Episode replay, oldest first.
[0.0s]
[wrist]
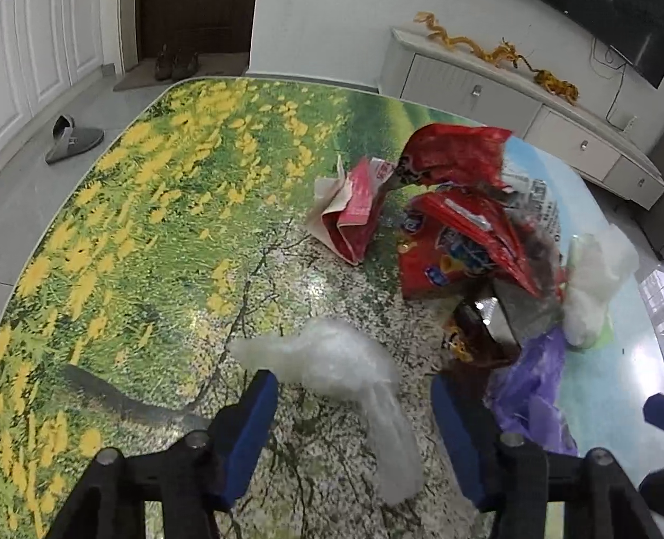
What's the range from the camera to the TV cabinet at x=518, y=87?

97.7 cm

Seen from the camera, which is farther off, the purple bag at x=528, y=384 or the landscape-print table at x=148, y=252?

The landscape-print table

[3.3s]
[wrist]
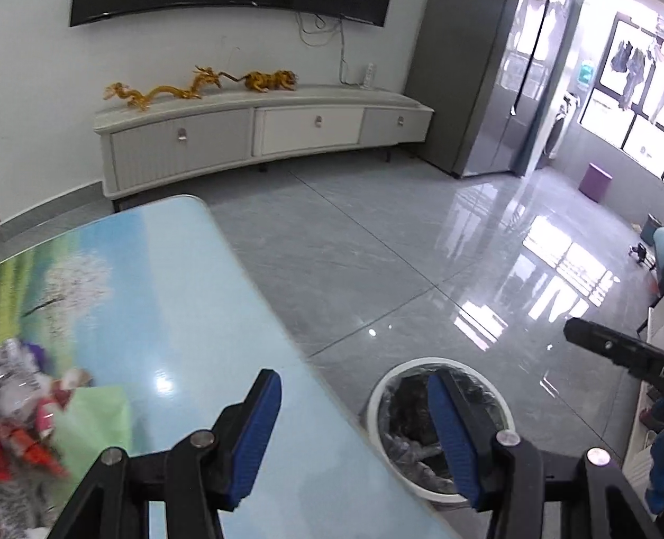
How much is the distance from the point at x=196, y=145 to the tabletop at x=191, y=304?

106.8 cm

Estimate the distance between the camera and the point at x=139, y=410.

19.7 cm

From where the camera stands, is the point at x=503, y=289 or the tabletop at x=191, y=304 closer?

The tabletop at x=191, y=304

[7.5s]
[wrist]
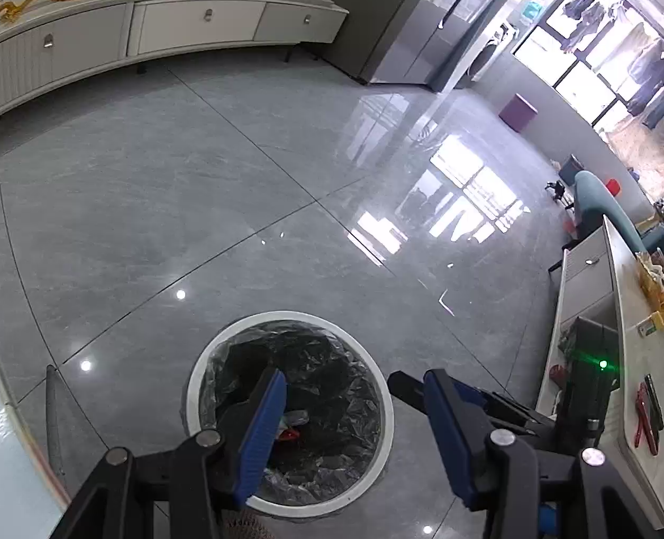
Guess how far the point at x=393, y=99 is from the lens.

173.6 cm

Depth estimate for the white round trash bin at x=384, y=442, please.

35.0 cm

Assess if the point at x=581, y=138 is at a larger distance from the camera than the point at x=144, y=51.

Yep

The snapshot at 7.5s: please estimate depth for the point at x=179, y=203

75.1 cm

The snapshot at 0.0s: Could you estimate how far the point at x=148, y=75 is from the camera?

144.3 cm

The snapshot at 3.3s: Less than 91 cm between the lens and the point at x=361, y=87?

Nope

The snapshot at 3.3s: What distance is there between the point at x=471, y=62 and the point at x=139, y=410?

209.8 cm

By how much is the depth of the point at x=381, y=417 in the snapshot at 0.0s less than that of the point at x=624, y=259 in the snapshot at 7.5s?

75.4 cm

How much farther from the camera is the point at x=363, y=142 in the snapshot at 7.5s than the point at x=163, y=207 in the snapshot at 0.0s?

105.7 cm

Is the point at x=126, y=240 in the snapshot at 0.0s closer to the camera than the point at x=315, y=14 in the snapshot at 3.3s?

Yep

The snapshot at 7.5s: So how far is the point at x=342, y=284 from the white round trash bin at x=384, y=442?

49.3 cm

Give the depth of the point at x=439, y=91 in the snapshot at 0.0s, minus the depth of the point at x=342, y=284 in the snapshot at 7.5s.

23.9 cm

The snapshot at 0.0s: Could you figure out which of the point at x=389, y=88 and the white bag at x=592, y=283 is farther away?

The point at x=389, y=88

